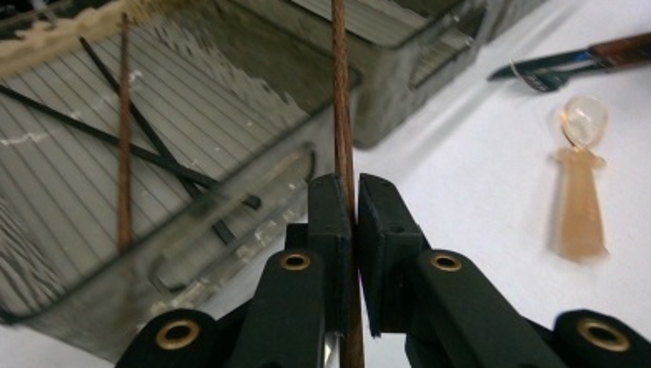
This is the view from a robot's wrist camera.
Input: how far away is the small orange spoon near (578, 198) from the camera in this shot
Report lengths in cm.
Output: 21.0
Input: Is the camera more than 10 centimeters away from point (223, 155)? (yes/no)
Output: yes
Input: From where this photo was taken, how far away is point (430, 140) (cm)?
Output: 24.8
Input: Seen from the camera, which is farther off, point (463, 159) or point (102, 237)?
Output: point (463, 159)
